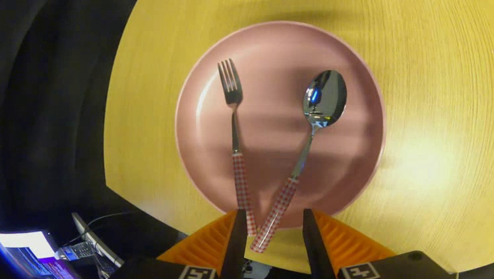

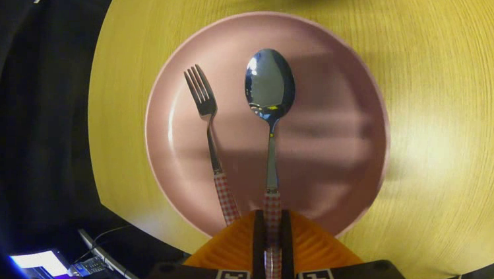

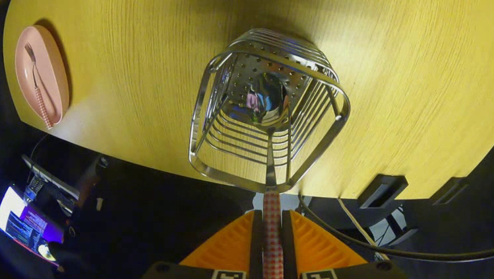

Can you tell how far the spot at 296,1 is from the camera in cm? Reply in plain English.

The spot at 296,1 is at a depth of 14.1 cm.

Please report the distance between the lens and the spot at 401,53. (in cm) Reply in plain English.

The range from the camera to the spot at 401,53 is 14.9 cm.

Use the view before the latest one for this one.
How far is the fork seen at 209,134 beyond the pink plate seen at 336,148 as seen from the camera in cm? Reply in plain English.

Seen from the camera, the fork seen at 209,134 lies further off than the pink plate seen at 336,148 by about 4.9 cm.

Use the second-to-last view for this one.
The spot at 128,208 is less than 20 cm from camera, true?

no

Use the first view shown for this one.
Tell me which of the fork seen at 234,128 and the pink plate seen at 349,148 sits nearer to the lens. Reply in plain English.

In the comparison between the fork seen at 234,128 and the pink plate seen at 349,148, the closer to the camera is the pink plate.

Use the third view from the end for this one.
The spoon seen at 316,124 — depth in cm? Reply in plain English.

The distance between the lens and the spoon seen at 316,124 is 18.6 cm.

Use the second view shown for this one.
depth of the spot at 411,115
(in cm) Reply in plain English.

The camera is separated from the spot at 411,115 by 12.7 cm.

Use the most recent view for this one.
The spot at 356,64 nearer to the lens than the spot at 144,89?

yes

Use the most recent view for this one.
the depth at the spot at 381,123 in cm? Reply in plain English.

Relative to the camera, the spot at 381,123 sits at a depth of 21.0 cm.

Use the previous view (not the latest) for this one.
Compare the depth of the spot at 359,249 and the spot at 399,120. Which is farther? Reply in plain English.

Out of the spot at 359,249 and the spot at 399,120, the one further from the camera is the spot at 359,249.

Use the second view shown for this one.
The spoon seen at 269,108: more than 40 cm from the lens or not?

no

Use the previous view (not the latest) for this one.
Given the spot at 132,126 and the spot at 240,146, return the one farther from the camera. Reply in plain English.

From the camera's viewpoint, the farther of the spot at 132,126 and the spot at 240,146 is the spot at 132,126.

